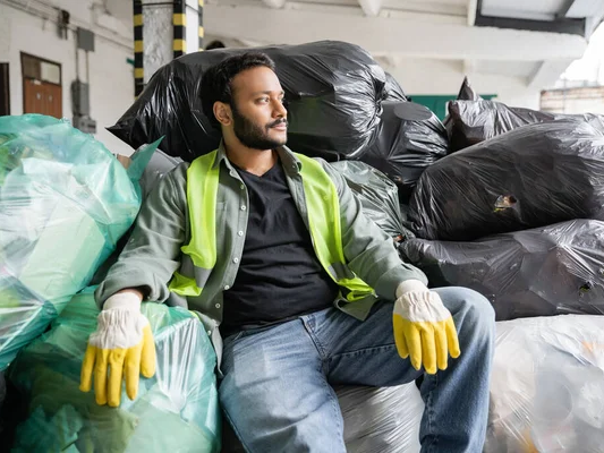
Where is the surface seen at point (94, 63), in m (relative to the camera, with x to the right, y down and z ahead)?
(-3.10, -2.44, 7.91)

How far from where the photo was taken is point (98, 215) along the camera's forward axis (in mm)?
1400

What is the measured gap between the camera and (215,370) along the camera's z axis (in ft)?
4.36

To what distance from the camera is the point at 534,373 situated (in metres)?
1.43

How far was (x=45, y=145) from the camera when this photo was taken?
1.40 metres

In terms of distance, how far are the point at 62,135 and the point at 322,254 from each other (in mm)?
808

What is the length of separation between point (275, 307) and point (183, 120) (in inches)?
40.8

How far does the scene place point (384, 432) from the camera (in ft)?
4.62

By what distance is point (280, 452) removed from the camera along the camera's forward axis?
3.74 feet

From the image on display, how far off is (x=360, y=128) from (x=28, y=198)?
1.25 m

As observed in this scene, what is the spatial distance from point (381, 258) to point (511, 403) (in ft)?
1.70

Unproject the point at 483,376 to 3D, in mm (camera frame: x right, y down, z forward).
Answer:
(415, 343, 1192)

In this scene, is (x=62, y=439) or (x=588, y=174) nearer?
(x=62, y=439)

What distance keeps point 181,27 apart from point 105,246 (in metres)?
2.77

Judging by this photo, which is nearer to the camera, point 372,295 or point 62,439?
point 62,439

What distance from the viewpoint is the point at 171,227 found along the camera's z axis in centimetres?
146

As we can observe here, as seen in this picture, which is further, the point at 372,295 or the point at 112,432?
the point at 372,295

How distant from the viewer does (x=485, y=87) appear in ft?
33.3

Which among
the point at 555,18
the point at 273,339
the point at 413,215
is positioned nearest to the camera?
the point at 273,339

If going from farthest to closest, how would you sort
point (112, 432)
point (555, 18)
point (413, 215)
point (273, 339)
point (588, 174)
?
1. point (555, 18)
2. point (413, 215)
3. point (588, 174)
4. point (273, 339)
5. point (112, 432)

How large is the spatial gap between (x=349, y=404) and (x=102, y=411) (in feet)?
2.09

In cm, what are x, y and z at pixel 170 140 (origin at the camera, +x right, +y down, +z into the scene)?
(-53, -35, 215)

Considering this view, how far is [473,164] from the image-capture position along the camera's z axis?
2025 millimetres
